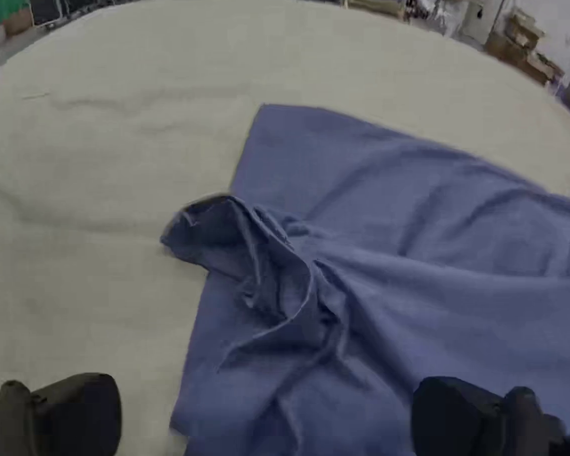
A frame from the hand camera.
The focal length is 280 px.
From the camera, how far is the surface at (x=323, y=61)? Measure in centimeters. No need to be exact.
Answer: 32 cm
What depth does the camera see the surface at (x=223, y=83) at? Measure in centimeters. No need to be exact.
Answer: 26 cm
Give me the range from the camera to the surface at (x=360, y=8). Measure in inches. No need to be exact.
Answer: 89 in
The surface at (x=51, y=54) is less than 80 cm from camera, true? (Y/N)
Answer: Y
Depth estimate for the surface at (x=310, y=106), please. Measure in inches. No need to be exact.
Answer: 10 in
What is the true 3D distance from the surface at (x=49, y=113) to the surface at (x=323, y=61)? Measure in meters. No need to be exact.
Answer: 0.32 m
